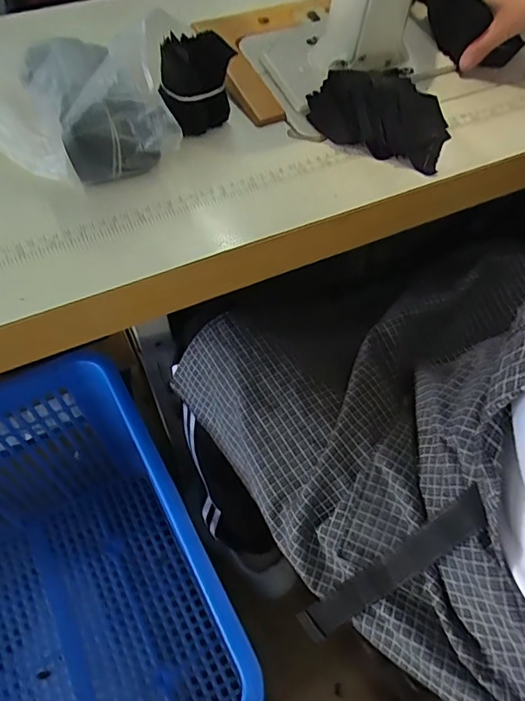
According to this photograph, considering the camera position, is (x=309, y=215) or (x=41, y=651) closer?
(x=309, y=215)

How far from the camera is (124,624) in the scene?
2.218 feet

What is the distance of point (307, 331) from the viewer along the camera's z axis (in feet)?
1.988

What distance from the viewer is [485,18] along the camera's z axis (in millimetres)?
521

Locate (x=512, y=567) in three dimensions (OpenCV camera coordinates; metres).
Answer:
(0.147, 0.128, 0.294)

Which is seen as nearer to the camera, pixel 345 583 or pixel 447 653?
pixel 447 653

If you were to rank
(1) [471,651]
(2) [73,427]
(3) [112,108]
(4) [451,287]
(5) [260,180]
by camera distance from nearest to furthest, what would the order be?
(1) [471,651]
(3) [112,108]
(5) [260,180]
(4) [451,287]
(2) [73,427]

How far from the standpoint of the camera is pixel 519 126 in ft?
1.649

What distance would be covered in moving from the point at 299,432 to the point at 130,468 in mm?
413

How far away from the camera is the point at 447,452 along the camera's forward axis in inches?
14.79

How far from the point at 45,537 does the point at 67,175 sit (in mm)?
557

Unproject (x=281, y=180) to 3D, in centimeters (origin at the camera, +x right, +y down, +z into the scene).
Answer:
(1.7, -15.6, 46.1)

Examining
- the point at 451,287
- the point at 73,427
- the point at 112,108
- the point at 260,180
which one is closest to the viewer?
the point at 112,108

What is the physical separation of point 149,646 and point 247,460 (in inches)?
14.97

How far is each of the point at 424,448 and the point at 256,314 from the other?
0.274m

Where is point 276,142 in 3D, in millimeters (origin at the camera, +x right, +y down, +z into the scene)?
(14, -206, 496)

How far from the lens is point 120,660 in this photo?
656 millimetres

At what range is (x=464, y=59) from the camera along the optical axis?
1.794ft

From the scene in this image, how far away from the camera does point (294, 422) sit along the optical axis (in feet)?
1.494

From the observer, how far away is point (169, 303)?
0.410 metres

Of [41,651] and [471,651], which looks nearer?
[471,651]

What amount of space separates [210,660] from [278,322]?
44.5cm

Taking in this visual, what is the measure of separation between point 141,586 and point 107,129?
594 millimetres
